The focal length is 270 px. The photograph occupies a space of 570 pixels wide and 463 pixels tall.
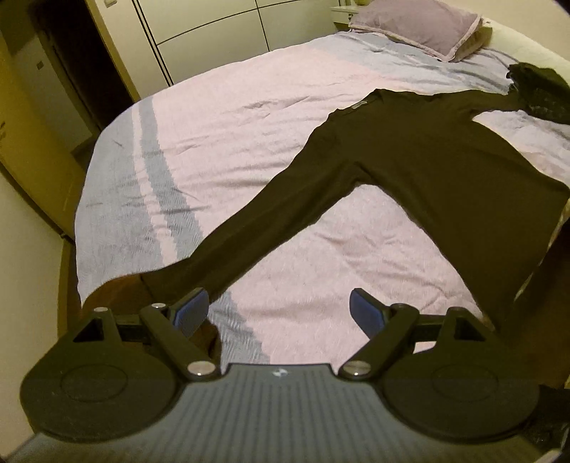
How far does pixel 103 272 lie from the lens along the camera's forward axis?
1.604ft

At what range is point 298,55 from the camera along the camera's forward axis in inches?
35.88

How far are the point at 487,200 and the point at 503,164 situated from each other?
150mm

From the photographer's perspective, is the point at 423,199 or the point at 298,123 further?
the point at 298,123

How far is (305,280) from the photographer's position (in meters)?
0.391

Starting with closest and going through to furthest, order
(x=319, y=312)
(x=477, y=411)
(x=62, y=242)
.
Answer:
(x=477, y=411) < (x=319, y=312) < (x=62, y=242)

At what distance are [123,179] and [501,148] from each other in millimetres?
1014

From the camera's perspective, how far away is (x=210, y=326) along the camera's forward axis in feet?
1.182

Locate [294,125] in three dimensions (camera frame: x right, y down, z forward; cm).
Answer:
(2.9, -27.6, 62.8)

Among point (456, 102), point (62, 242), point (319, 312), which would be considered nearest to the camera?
point (319, 312)

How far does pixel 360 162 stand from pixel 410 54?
2.675ft

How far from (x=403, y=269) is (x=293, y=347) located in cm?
19.8

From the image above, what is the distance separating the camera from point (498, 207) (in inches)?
14.85

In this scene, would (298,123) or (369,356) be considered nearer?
(369,356)

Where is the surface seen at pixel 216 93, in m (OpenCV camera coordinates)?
(-0.232, -0.488, 0.799)

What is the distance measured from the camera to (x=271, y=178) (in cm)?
53.4

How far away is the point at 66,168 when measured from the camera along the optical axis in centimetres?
129.6

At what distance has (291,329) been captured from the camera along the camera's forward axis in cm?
35.1

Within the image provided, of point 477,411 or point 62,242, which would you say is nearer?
point 477,411

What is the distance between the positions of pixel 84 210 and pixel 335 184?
711mm

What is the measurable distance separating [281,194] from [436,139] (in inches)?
15.11

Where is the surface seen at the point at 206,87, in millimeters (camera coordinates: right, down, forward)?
(-285, -547, 839)

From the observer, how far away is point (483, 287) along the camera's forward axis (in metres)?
0.312
